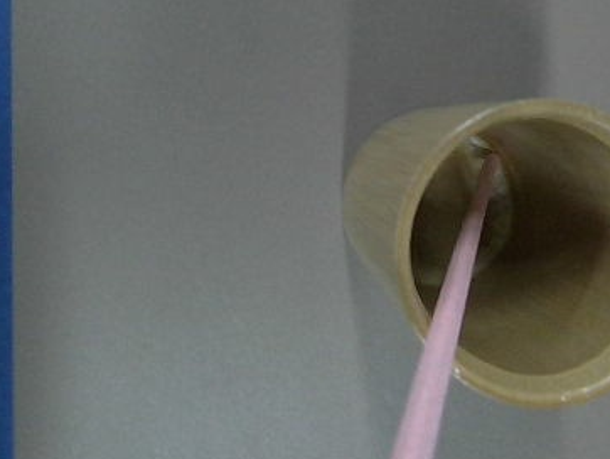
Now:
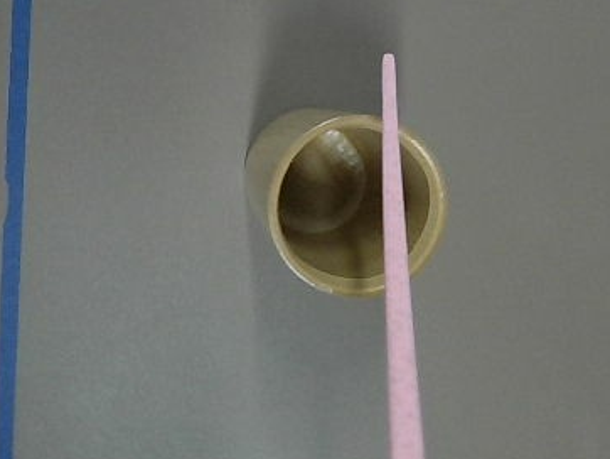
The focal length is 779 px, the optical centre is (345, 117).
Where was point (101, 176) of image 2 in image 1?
[119, 188]
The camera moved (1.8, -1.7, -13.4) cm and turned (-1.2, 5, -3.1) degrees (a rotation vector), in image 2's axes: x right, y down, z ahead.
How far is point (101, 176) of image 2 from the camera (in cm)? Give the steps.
Match in image 1: (119, 188)
Lens distortion: small
With the camera's turn undone = (119, 188) rotated by (1.2, -5, 3.1) degrees = (40, 159)
Parallax in x = 40 − 101 = -61 px
Pixels from centre = 40 − 345 = -305 px
Depth = (focal length × move right − pixels from centre × move ahead) / parallax = (779 × 1.8 − (-305) × (-13.4)) / (-61) = (1402.2 − 4087) / (-61) = -2684.8 / (-61) = 44.0 cm
